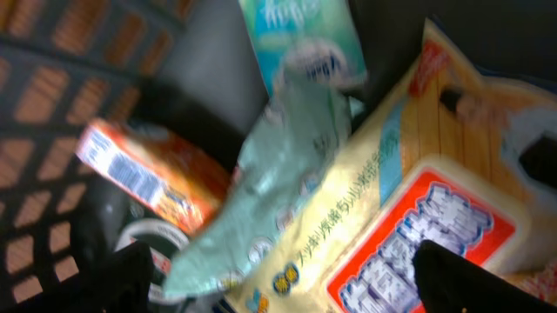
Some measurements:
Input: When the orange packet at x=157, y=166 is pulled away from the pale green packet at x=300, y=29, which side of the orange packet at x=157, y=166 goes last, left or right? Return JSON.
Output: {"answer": "right"}
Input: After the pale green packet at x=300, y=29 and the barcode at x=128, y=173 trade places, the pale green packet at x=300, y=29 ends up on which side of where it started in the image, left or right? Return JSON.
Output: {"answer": "left"}
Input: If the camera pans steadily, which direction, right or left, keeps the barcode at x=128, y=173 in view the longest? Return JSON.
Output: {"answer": "left"}
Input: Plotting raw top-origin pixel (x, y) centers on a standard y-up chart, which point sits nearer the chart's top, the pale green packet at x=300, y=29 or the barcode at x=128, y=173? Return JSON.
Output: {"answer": "the barcode"}
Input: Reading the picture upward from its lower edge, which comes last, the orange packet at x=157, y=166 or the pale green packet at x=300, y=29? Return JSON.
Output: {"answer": "the pale green packet"}
